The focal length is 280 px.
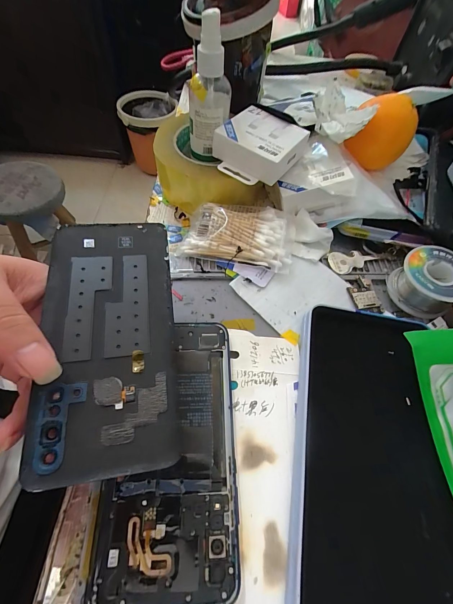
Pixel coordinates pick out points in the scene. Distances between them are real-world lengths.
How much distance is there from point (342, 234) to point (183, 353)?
0.202m

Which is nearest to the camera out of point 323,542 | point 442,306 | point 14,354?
point 14,354

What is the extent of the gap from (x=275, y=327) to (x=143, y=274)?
114mm

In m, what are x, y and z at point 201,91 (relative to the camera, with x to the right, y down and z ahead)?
(-0.023, -0.193, 0.253)

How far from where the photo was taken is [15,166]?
94.7 cm

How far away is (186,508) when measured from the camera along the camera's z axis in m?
0.156

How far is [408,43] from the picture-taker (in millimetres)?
415

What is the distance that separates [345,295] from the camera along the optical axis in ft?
0.813

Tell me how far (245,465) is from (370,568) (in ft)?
0.282

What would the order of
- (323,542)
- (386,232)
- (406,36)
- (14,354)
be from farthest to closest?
(406,36)
(386,232)
(323,542)
(14,354)

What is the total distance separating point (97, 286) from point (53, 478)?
0.336 feet

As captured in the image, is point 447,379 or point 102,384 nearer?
point 102,384

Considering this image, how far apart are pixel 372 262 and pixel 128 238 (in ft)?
0.754

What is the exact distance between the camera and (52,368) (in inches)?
5.29

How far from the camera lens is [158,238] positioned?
0.196 m

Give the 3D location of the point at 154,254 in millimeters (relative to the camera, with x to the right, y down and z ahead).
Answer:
(-49, -32, 189)

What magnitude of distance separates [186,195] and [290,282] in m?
0.146

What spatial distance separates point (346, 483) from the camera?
0.181 m

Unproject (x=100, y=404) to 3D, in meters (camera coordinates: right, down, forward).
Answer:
(-0.066, 0.053, 0.144)

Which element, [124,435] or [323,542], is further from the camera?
[323,542]

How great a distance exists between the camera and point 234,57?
28.5cm

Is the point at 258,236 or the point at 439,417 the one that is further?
the point at 258,236

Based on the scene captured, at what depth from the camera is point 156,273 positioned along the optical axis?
183 mm
